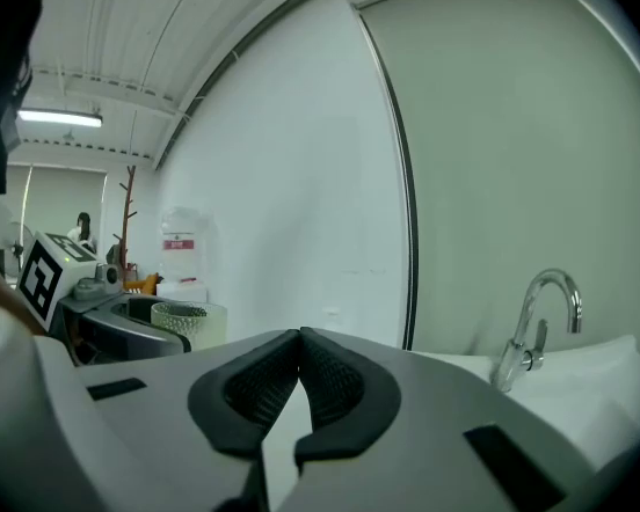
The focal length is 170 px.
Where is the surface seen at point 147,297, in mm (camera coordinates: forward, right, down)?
(157, -211, 56)

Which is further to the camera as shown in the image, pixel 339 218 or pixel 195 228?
pixel 195 228

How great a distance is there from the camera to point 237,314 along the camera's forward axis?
2.524 feet

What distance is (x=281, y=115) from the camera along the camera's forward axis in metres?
0.572

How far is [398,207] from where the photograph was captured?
0.380m

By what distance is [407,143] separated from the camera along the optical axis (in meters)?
0.465

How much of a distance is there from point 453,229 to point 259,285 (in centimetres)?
68.4

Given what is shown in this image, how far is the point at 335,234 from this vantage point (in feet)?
1.549

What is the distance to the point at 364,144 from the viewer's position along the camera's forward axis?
41.0 centimetres

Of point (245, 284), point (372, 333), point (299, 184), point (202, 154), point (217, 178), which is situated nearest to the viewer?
point (372, 333)

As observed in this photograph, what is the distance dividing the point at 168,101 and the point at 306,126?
2223 mm

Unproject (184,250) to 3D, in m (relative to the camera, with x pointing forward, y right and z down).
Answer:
(0.860, -0.796, -0.019)

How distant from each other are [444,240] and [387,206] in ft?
0.688

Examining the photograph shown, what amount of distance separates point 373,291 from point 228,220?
732 mm

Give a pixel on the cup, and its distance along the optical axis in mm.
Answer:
(187,320), 118 mm

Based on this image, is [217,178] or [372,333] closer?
[372,333]

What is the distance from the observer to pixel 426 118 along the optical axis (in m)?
0.423

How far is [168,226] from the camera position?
0.800 metres
